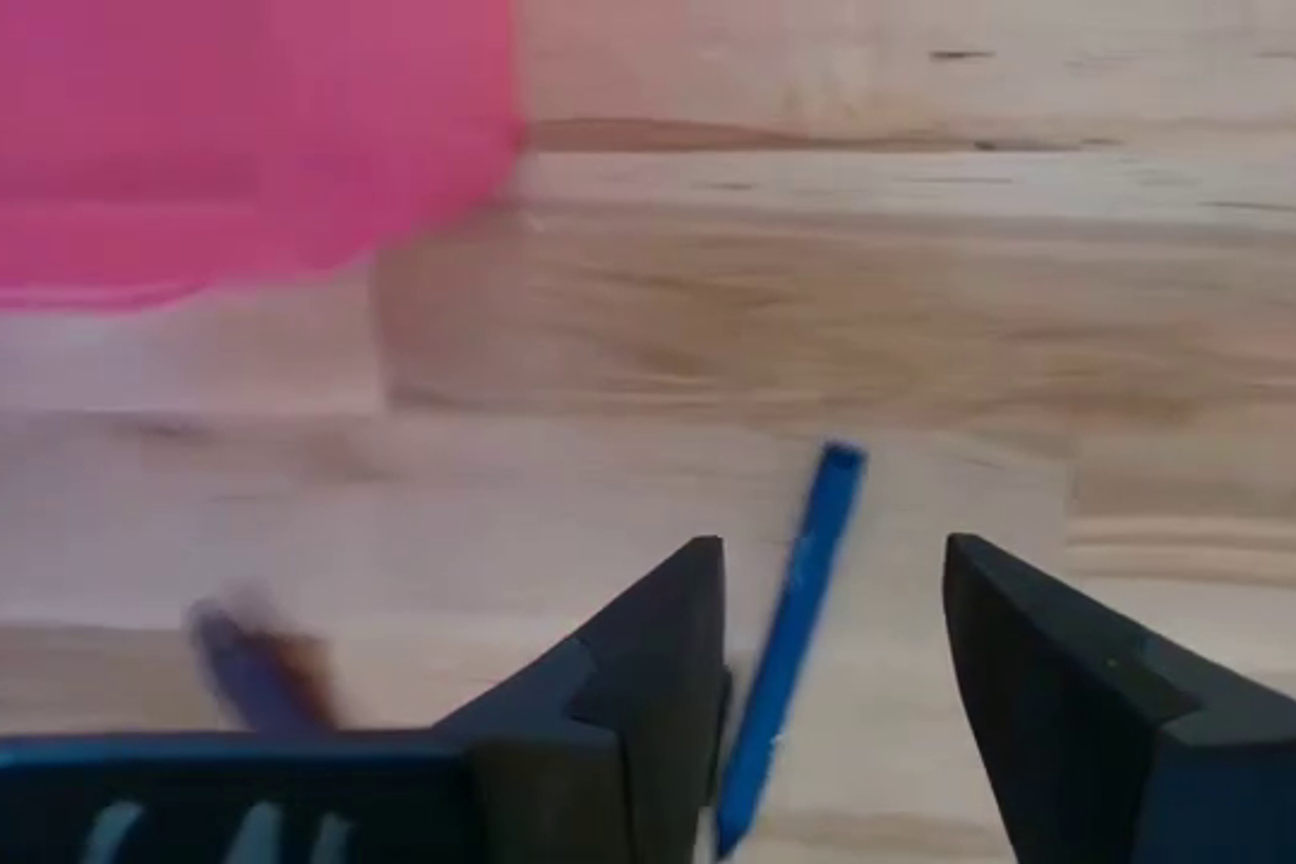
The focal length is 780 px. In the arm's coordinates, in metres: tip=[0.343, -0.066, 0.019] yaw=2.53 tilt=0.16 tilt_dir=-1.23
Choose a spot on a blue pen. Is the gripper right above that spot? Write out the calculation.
Blue pen: pixel (793, 598)
Going straight down, the gripper lands at: (849, 500)
Error right in the image ≈ -0.009 m
Error up in the image ≈ -0.019 m
Image right, in the arm's axes = (cos(yaw), sin(yaw)) = (cos(2.53), sin(2.53)) = (-0.819, 0.574)
Image up, in the arm's axes = (-sin(yaw), cos(yaw)) = (-0.574, -0.819)
Move = error right * image right + error up * image up = -0.009 * (-0.819, 0.574) + (-0.019) * (-0.574, -0.819) = (0.018, 0.010) m
Target = tip + move = (0.343, -0.066) + (0.018, 0.010) = (0.361, -0.056) m
Distance to move = sqrt(0.018^2 + 0.010^2) = 0.021 m
Lined up (within 0.02 m)? 0.021 >= 0.02, so no
